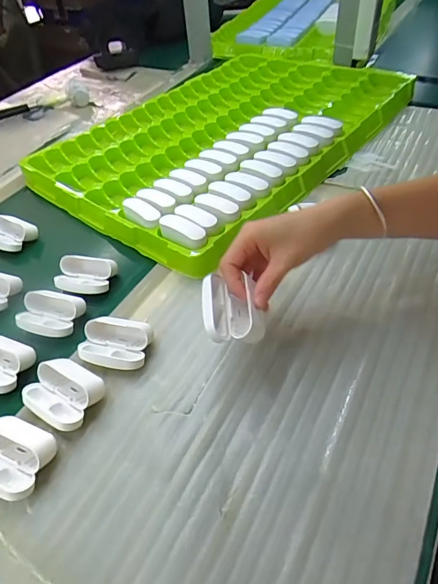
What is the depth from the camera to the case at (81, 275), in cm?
47.4
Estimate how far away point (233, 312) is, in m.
0.34
